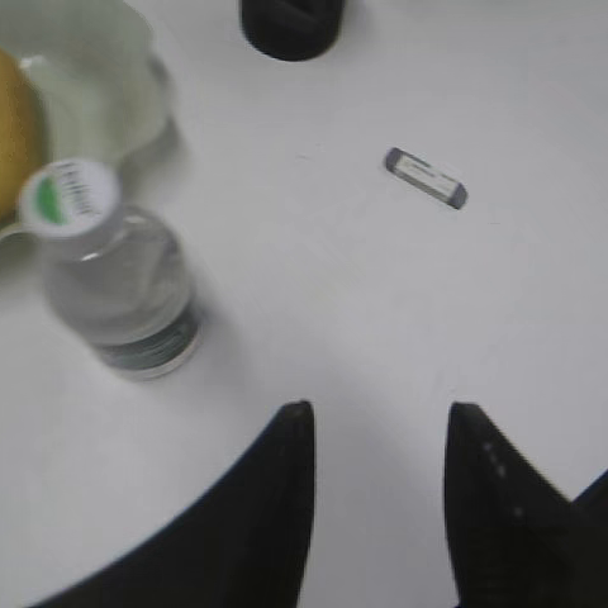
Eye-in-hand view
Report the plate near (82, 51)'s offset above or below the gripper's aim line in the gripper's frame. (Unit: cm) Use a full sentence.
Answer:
The up/down offset of the plate near (82, 51) from the tool axis, in the gripper's frame, is 6.9 centimetres up.
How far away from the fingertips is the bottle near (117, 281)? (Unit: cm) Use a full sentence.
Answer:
Right now, the bottle near (117, 281) is 17.0 centimetres from the gripper tips.
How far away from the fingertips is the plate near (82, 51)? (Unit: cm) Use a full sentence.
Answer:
Right now, the plate near (82, 51) is 39.0 centimetres from the gripper tips.
